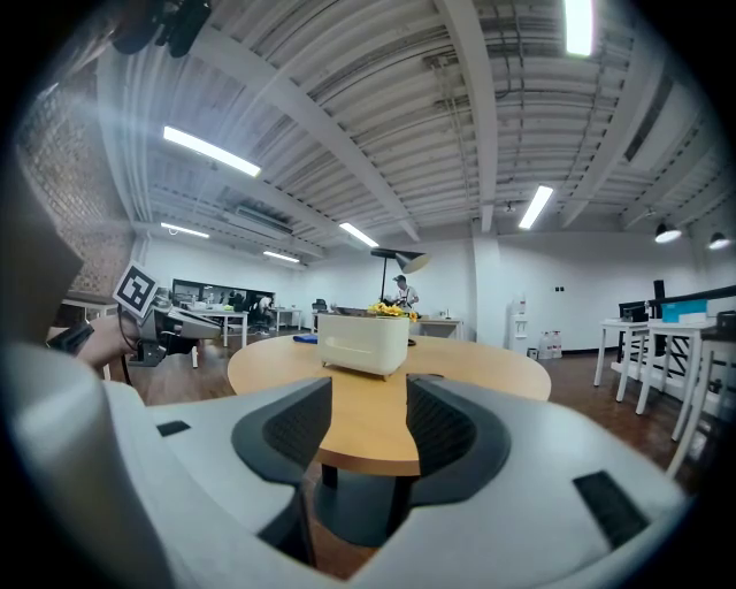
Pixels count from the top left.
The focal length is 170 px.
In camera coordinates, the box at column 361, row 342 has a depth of 0.35 metres.
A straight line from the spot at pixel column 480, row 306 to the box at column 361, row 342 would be 3.76 metres long.
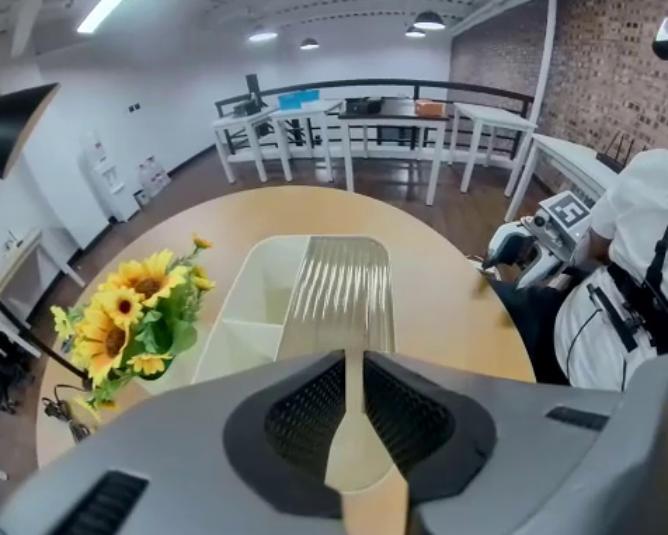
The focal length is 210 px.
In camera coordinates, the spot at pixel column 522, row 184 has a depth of 1.26 metres.
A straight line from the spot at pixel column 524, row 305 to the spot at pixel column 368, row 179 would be 2.18 metres long.
